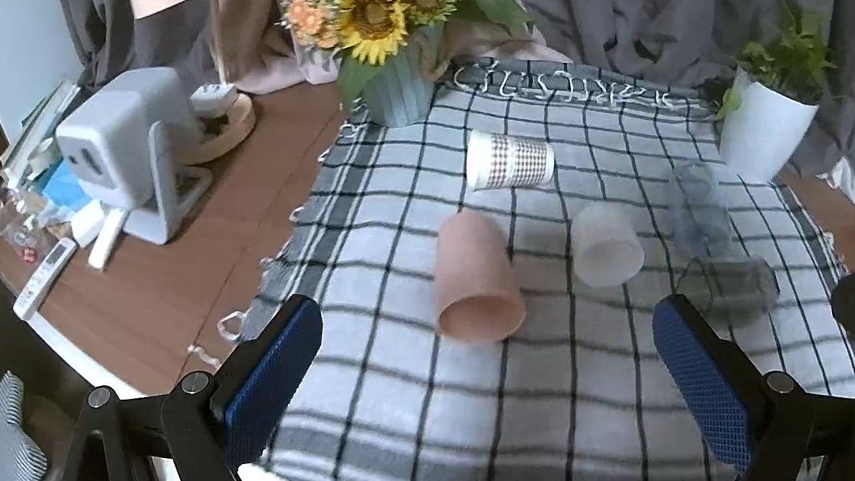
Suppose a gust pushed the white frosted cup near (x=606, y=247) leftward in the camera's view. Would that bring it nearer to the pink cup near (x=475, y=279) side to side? yes
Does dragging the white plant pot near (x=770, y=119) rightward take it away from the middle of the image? yes
